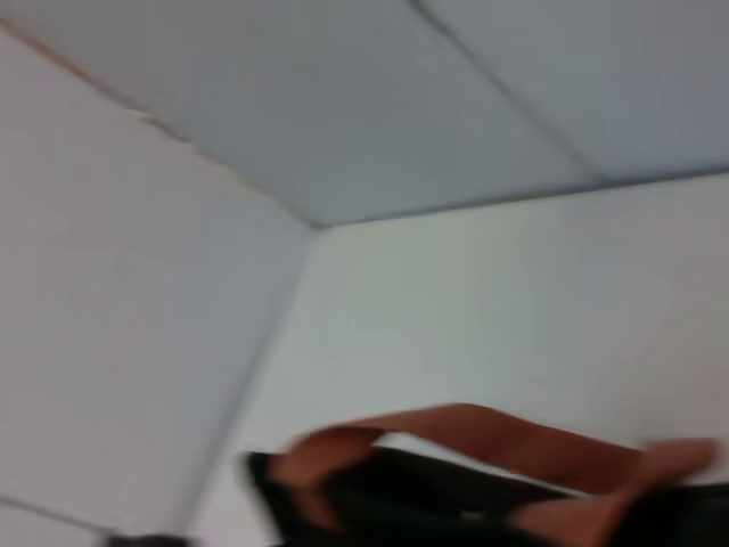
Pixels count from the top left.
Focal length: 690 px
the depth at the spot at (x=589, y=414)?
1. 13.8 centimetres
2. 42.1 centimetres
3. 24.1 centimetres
2

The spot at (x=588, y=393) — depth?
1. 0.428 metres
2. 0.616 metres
1

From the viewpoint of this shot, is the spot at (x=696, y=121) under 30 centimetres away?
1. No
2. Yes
1

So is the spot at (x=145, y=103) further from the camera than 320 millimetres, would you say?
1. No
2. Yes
2

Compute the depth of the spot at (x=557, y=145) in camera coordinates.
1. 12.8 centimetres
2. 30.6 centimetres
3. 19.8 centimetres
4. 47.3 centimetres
4

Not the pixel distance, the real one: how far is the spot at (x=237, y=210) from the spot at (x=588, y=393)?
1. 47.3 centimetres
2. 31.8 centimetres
1

